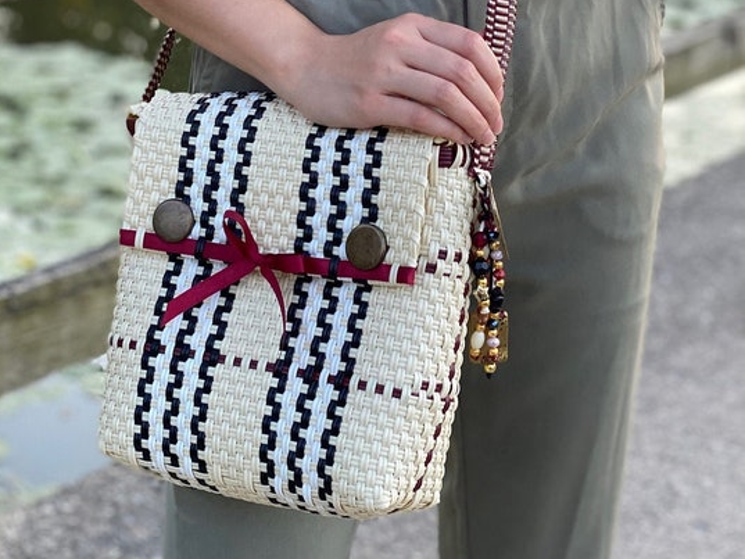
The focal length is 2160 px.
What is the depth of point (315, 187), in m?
1.464
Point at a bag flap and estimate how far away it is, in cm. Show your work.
Position in the image: (278, 183)
Endpoints: (133, 158), (427, 211)
Size in the image = √((427 − 133)² + (211 − 158)²) = 299 px
True size ≈ 20.4 cm
Distance from the camera = focal length × true size ÷ size in the image = 2160 × 20.4 ÷ 299 = 147.4 cm
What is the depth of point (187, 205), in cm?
149.4
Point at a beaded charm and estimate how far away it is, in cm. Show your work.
Position in the image: (487, 285)
Endpoints: (486, 172), (489, 376)
Size in the image = √((489 − 486)² + (376 − 172)²) = 204 px
True size ≈ 14.0 cm
Distance from the camera = focal length × true size ÷ size in the image = 2160 × 14.0 ÷ 204 = 148.2 cm
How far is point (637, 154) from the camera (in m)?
1.637
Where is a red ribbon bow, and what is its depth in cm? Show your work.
Position in the image: (237, 268)
Endpoints: (161, 318), (301, 255)
Size in the image = √((301 − 161)² + (318 − 255)²) = 154 px
True size ≈ 10.4 cm
Distance from the camera = focal length × true size ÷ size in the image = 2160 × 10.4 ÷ 154 = 145.9 cm
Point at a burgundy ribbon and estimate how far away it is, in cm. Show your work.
Position in the image: (250, 262)
Endpoints: (120, 240), (414, 273)
Size in the image = √((414 − 120)² + (273 − 240)²) = 296 px
True size ≈ 20.1 cm
Distance from the camera = focal length × true size ÷ size in the image = 2160 × 20.1 ÷ 296 = 146.7 cm
